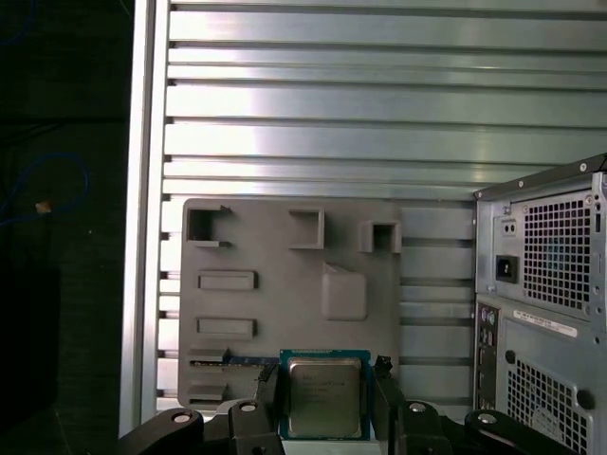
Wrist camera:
Operator: i need the depth for the spot at pixel column 339, row 285
Robot: Depth: 23.4 centimeters.
Operator: Camera-to-grey plastic fixture located at column 285, row 285 range?
Robot: It's 37.4 centimeters away.
Operator: Of the two, the cpu located at column 323, row 399 and the spot at pixel column 266, row 169, which is closest to the camera?
Robot: It looks like the cpu located at column 323, row 399 is nearer.
Operator: How far into the scene is the spot at pixel column 284, row 103, counting from the camera?
Robot: Looks like 38.7 centimeters.
Operator: What's the range from the camera to the spot at pixel column 372, row 136?
Robot: I'd estimate 38.4 centimeters.
Operator: For the log: distance between the spot at pixel column 279, row 252 and the spot at pixel column 227, row 298?
Robot: Around 6.9 centimeters.
